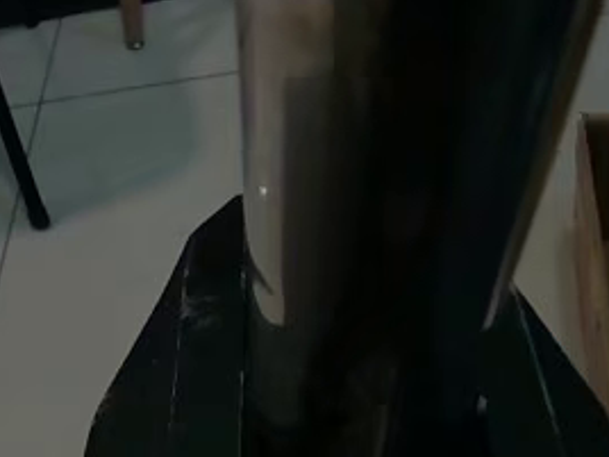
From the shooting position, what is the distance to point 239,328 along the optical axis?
7.3 centimetres

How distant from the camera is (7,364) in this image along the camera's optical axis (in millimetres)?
968

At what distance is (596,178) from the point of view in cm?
84.7

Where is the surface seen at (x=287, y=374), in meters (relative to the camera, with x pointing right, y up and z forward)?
(-0.001, -0.010, 0.065)

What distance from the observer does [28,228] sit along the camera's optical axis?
1.08m

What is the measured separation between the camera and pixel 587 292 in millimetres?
783

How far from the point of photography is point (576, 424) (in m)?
0.07

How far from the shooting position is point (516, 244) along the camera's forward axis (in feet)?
0.20

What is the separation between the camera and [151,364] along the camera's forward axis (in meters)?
0.07

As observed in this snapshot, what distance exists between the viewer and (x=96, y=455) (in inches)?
2.61
